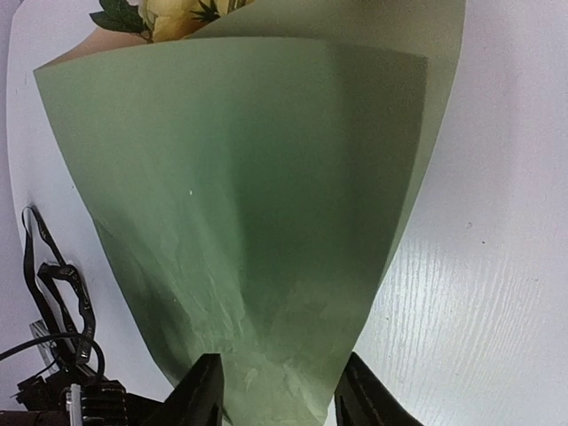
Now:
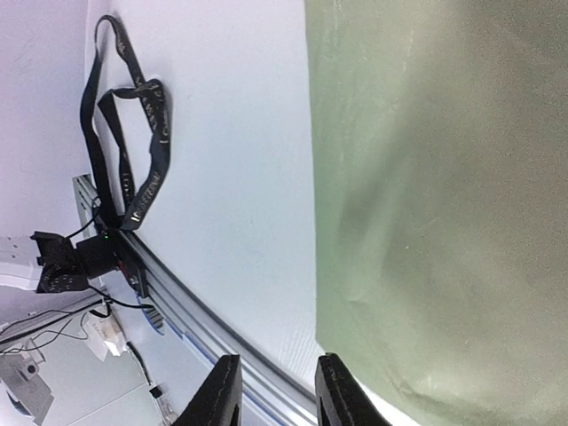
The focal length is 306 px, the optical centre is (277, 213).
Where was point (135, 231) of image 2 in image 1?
[86, 363]
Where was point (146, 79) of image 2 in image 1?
[66, 262]
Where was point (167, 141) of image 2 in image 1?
[89, 307]
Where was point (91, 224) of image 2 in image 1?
[54, 363]
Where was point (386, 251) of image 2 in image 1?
hidden
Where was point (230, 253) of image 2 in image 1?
[144, 373]
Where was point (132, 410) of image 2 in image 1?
out of view
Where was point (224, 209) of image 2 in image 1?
[132, 347]
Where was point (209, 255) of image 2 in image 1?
[135, 376]
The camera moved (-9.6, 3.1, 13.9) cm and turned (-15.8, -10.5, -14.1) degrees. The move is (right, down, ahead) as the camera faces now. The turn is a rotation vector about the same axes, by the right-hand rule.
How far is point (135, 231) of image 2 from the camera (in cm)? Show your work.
Match in image 1: (86, 363)
Lens distortion: too large to triangulate
Depth by eye ~ 40.9 cm
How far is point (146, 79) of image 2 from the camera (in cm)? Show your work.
Match in image 1: (66, 262)
Lens distortion: too large to triangulate
Depth by eye ~ 27.3 cm
